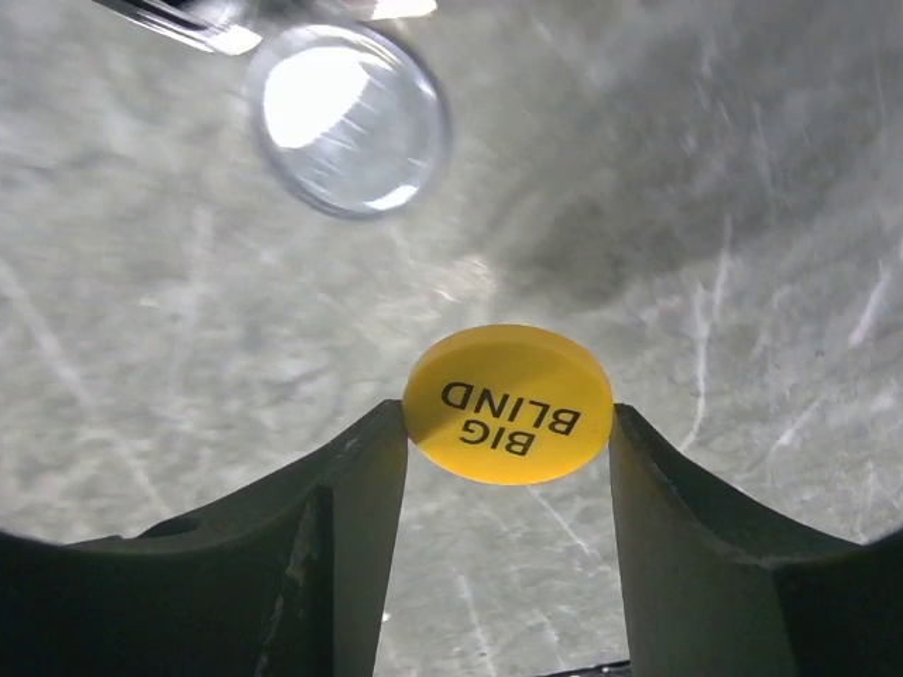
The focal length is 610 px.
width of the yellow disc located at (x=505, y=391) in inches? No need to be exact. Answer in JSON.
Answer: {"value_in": 2}
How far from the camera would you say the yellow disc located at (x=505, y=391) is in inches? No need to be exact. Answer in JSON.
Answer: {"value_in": 5}
